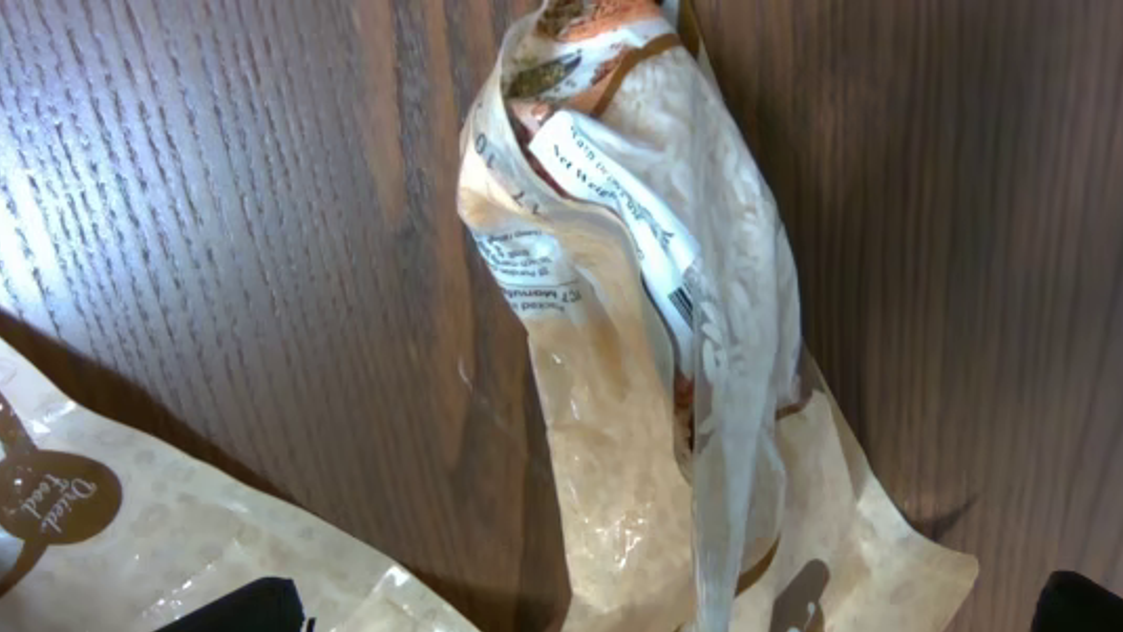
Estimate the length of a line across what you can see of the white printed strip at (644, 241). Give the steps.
Actual size ≈ 3.7 cm
Opposite edges: (556, 113), (694, 314)
Apparent size = √((694 − 556)² + (314 − 113)²) = 244 px
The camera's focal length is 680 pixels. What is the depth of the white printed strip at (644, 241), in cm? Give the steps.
Distance from the camera = focal length × actual size ÷ apparent size = 680 × 3.7 ÷ 244 = 10.3 cm
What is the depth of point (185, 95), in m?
0.14
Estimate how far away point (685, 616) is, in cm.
14.8
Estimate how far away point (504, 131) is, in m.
0.10
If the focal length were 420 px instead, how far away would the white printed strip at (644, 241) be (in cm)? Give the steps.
Distance from the camera = focal length × actual size ÷ apparent size = 420 × 3.7 ÷ 244 = 6.4 cm
